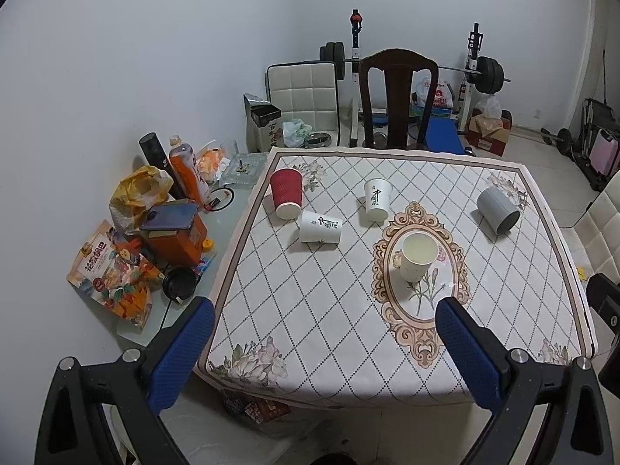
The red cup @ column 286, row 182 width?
I'd put it at 2.8 inches.
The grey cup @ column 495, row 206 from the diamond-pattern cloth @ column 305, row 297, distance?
roughly 18.9 inches
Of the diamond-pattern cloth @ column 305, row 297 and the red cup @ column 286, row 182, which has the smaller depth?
The diamond-pattern cloth is nearer the lens.
